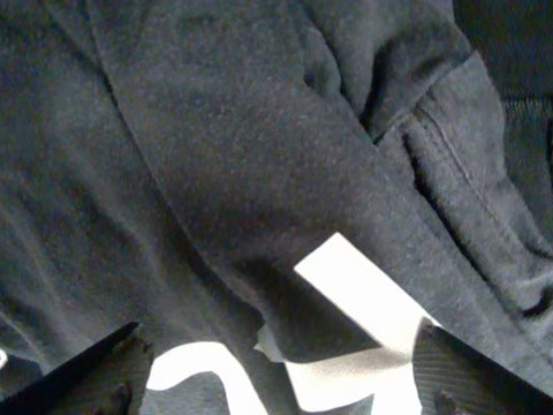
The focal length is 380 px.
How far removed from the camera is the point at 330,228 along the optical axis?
3.73 inches

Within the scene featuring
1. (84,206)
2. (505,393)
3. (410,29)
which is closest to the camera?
(505,393)

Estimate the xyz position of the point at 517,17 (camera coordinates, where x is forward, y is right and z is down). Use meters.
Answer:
(0.095, 0.063, -0.049)

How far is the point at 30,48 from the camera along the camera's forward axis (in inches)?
4.02

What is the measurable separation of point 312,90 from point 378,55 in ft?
0.063

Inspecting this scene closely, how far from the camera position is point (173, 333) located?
118 mm

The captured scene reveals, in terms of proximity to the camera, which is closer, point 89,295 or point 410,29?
point 410,29

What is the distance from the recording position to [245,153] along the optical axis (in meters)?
0.094

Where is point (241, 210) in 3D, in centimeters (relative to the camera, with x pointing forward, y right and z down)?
(9.8, -0.9, 0.1)

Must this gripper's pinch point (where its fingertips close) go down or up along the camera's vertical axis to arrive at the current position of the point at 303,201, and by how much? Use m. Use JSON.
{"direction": "up", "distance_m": 0.036}

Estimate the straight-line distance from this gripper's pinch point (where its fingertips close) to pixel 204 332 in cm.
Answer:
3.1

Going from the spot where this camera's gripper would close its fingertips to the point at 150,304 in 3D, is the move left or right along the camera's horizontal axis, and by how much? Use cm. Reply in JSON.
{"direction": "left", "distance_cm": 4.0}

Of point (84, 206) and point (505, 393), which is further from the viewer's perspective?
point (84, 206)

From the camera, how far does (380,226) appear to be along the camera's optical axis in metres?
0.094

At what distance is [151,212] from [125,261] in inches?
0.74

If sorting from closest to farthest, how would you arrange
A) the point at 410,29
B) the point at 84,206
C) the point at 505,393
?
the point at 505,393, the point at 410,29, the point at 84,206

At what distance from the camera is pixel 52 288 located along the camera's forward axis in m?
0.118

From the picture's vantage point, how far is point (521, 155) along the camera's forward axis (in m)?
0.104

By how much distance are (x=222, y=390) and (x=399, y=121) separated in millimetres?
100

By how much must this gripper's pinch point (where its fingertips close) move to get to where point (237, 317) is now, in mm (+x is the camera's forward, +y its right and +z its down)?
(15, -12, -2)

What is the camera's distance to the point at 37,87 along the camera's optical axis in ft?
0.339

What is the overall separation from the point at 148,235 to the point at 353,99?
69 millimetres

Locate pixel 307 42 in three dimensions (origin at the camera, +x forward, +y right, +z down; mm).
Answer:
(91, 8, -40)

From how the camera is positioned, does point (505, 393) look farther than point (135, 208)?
No

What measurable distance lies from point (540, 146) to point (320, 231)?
6.7cm

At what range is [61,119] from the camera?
104mm

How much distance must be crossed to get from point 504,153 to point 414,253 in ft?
0.126
